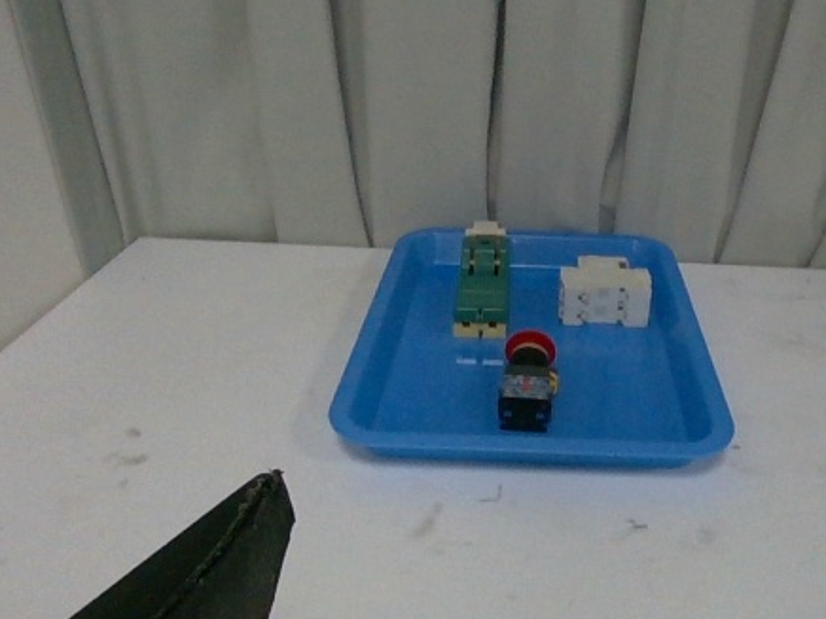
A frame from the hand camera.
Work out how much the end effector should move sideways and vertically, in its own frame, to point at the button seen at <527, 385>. Left by 0.1 centimetres, down by 22.2 centimetres
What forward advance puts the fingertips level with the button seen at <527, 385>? Approximately 34.2 centimetres
